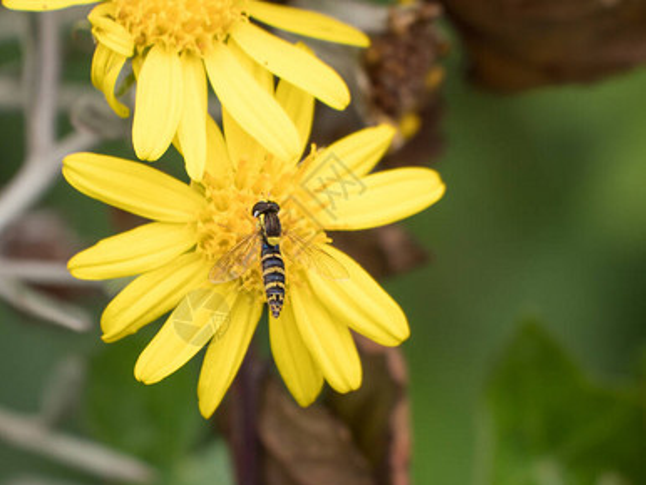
The distance between the lens and the yellow daisy flower at [228, 228] is 136 millimeters.
Looking through the camera, the hoverfly is about 132 millimeters away.
The range from the camera to the spot at [151, 258] is 130 millimeters.
Looking through the camera, the yellow petal at [133, 188] is about 130 millimeters away.
